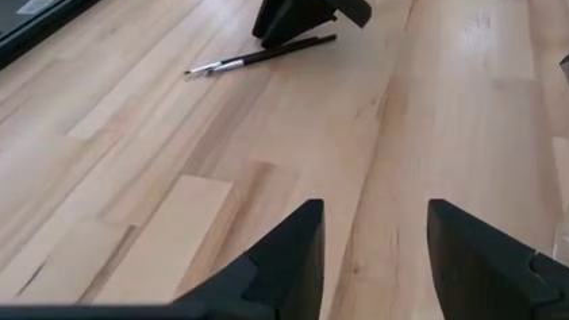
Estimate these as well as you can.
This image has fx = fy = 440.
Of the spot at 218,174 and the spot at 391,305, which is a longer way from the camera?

Comparing the spot at 391,305 and the spot at 218,174, the more distant object is the spot at 218,174.

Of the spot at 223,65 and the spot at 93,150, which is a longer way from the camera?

Comparing the spot at 93,150 and the spot at 223,65, the more distant object is the spot at 223,65.

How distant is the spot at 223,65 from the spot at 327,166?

The vector from the spot at 327,166 to the spot at 223,65 has a length of 17.2 cm.

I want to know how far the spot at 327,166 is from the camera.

From the lens, the spot at 327,166 is about 33.3 cm away.

